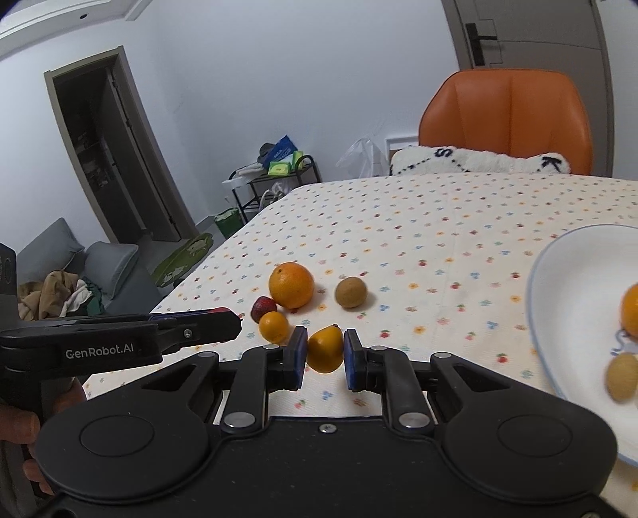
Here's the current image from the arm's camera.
Query: Which is at a greater distance from the camera, the white bowl @ [579, 281] or the yellow pointed fruit @ [324, 357]?
Result: The white bowl.
Query: Can you estimate how wide the large orange @ [291, 283] actually is in cm? A rough figure will do.
Result: 4 centimetres.
Query: Teleop here, how wide is the brown round fruit @ [351, 292] so I can set the jaws in cm? A rough figure will do.
Result: 3 centimetres.
